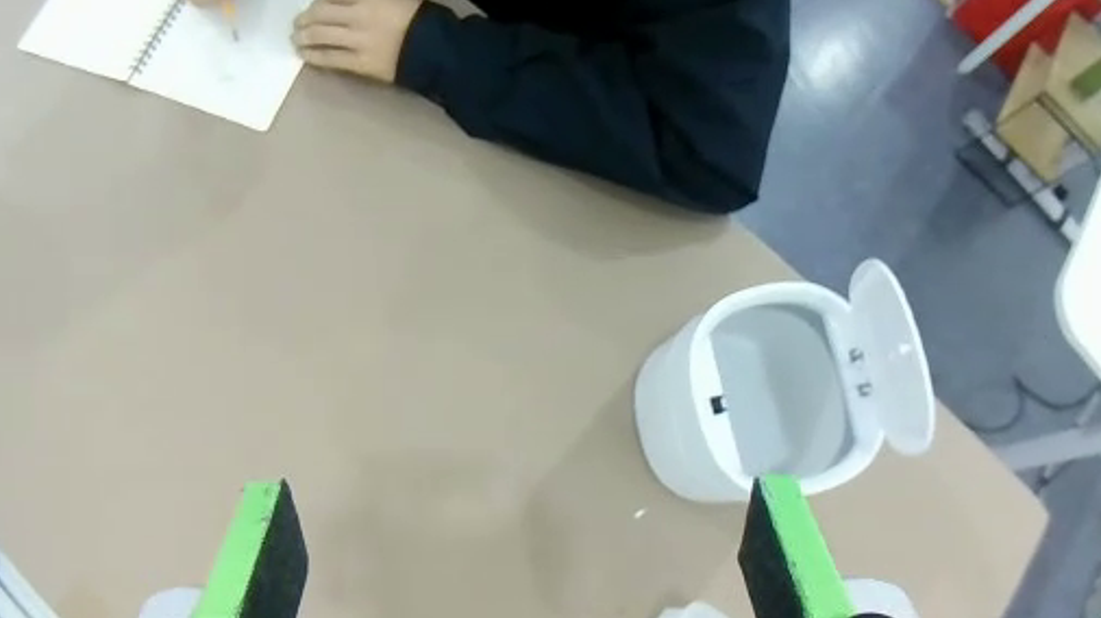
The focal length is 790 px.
> Pushing the white round bin @ (x=793, y=379) from its right side in the image, would it travel toward the edge or the middle of the photo?
The middle
> Which half of the photo should I crop off to remove the white round bin @ (x=793, y=379), right or left?
Right
> If this photo were rotated 90 degrees counterclockwise, would the spiral notebook end up nearer the bottom or top?
Bottom
